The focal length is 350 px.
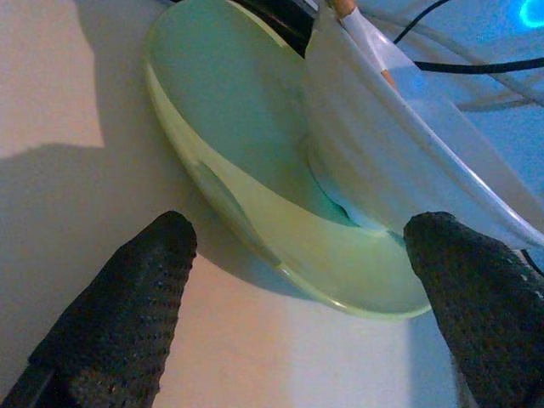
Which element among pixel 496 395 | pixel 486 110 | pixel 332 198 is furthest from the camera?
pixel 486 110

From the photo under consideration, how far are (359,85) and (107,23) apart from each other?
107mm

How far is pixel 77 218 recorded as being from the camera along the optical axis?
9.3 cm

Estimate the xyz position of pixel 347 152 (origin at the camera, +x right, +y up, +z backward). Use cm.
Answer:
(3.0, 2.1, -14.2)

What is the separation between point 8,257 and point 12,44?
7.3 cm

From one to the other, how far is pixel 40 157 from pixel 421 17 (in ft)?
1.13

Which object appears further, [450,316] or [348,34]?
[348,34]

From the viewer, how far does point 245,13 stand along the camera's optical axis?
0.22 meters

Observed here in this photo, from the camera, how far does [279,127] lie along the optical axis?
185 millimetres

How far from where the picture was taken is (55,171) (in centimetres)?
9.7

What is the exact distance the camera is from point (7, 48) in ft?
0.35

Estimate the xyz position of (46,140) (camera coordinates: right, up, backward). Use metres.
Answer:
(-0.067, 0.019, -0.100)

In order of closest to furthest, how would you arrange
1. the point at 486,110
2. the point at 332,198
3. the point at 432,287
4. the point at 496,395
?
the point at 496,395 < the point at 432,287 < the point at 332,198 < the point at 486,110

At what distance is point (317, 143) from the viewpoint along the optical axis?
0.16 m

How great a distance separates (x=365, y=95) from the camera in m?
0.12

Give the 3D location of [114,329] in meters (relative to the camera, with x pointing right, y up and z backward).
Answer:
(-0.028, -0.022, -0.059)

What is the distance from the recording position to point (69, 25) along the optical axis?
0.13 meters

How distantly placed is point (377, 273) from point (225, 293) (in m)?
0.08

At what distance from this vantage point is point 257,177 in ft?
0.49

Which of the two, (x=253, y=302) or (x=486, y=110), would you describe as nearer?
(x=253, y=302)

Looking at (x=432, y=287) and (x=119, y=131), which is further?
(x=119, y=131)

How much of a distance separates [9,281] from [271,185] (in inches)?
3.90

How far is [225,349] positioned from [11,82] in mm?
101
